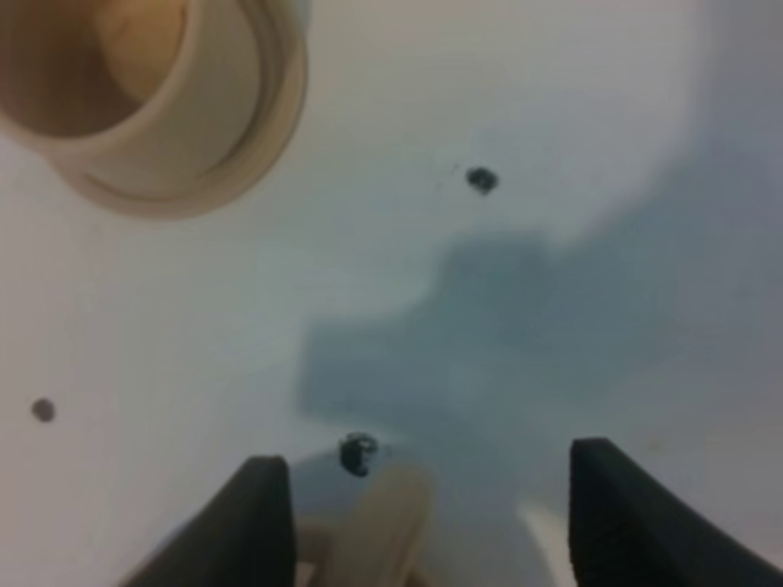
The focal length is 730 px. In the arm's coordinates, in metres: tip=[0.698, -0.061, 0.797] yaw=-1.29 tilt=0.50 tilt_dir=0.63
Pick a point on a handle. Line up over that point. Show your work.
Handle: at (385, 515)
Where the gripper would land: (451, 443)
Offset right in the picture ~ -0.015 m
Offset up in the picture ~ -0.016 m
Picture right, in the arm's axes = (cos(yaw), sin(yaw)) = (cos(-1.29), sin(-1.29)) = (0.277, -0.961)
Picture up, in the arm's axes = (-sin(yaw), cos(yaw)) = (0.961, 0.277)
Move = offset right * picture right + offset up * picture up = -0.015 * (0.277, -0.961) + (-0.016) * (0.961, 0.277) = (-0.020, 0.010) m
Goal = tip + move = (0.698, -0.061) + (-0.020, 0.010) = (0.678, -0.051) m
Length of the move = sqrt((-0.020)**2 + 0.010**2) = 0.022 m
Lined up before moving (within 0.02 m)? 0.022 >= 0.02, so no
